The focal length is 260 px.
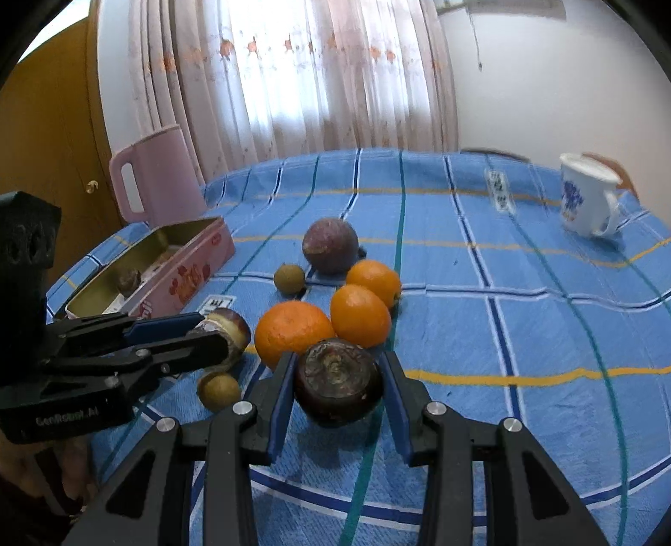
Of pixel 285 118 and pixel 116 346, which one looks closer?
pixel 116 346

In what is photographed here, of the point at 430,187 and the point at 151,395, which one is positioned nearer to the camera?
the point at 151,395

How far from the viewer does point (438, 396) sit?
0.12 m

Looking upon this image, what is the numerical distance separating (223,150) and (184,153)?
669 millimetres

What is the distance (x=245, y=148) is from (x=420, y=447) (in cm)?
125.0

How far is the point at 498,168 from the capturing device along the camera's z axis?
13.36 inches

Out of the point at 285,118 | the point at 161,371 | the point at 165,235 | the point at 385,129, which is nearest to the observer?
the point at 161,371

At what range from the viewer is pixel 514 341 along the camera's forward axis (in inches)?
5.40

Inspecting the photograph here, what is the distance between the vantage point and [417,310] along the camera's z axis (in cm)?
17.9

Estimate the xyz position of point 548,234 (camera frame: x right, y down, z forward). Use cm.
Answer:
(26.2, -5.2, 24.4)

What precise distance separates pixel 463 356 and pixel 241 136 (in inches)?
48.04

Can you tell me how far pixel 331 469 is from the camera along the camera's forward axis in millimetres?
98

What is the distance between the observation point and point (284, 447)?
0.360 feet

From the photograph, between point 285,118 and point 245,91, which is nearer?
point 245,91

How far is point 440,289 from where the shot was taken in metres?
0.19

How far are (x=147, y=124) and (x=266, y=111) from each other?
58.0 centimetres

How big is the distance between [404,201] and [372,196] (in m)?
0.06

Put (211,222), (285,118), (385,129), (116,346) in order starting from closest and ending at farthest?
(116,346) → (211,222) → (285,118) → (385,129)

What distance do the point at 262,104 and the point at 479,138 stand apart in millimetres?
1949

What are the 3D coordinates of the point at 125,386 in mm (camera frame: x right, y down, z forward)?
(-83, 43, 72)

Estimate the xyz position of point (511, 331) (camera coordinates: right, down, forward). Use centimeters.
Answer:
(11.8, 3.7, 14.4)

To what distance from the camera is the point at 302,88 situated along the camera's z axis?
1138 millimetres

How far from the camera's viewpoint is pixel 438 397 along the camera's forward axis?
0.12 metres
